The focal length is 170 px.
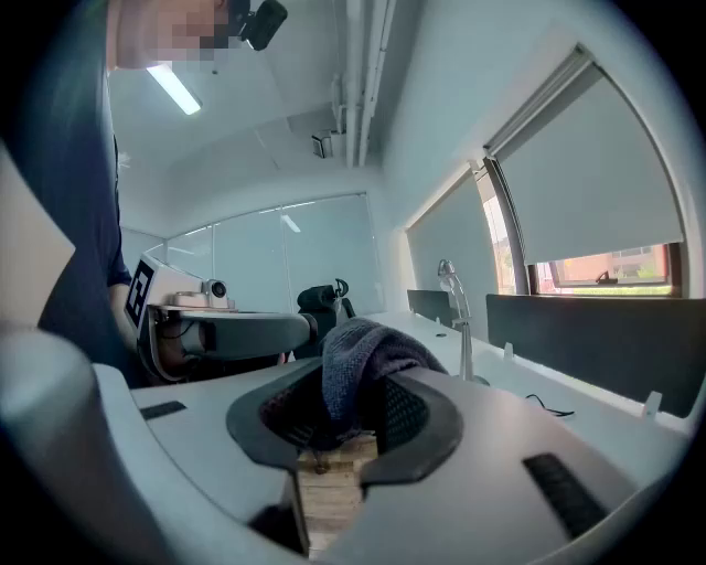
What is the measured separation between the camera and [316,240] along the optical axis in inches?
81.65

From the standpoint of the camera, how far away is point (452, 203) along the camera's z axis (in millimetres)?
1034

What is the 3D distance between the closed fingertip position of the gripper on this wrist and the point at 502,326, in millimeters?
782

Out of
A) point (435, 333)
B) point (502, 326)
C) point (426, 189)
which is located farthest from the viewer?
point (426, 189)

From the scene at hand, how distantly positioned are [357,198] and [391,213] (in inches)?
19.30

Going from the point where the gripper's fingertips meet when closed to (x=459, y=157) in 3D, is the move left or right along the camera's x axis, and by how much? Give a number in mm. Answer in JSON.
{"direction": "right", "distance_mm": 638}

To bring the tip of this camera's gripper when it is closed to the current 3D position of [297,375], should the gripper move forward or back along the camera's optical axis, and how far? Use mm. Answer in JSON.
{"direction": "back", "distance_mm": 30}

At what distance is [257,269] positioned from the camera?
2.043 m

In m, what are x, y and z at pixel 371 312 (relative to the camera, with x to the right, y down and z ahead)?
(0.241, 0.415, 2.051)

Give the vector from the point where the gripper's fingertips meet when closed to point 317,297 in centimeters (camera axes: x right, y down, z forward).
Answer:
(-23.1, 6.8, 101.3)

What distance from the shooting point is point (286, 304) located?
2.028 metres

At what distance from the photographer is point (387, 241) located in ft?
6.871

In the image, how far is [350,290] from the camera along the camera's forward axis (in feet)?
6.749

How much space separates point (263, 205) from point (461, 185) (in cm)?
233.4

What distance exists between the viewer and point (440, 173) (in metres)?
0.940

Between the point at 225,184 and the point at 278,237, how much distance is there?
4.649 ft

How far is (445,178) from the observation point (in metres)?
0.952

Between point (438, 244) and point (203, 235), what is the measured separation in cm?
317.2

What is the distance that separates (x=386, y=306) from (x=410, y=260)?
655mm

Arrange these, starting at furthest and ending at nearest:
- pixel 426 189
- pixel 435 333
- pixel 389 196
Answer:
pixel 389 196 > pixel 426 189 > pixel 435 333

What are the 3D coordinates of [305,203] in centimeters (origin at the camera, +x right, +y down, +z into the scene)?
(-63.2, -102.6, 208.6)

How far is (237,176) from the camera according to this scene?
2069mm

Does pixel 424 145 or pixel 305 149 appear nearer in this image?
pixel 424 145

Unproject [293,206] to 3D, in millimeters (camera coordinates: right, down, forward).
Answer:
(-784, -986, 2082)

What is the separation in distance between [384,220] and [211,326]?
2.235 metres

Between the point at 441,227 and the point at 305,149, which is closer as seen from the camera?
the point at 441,227
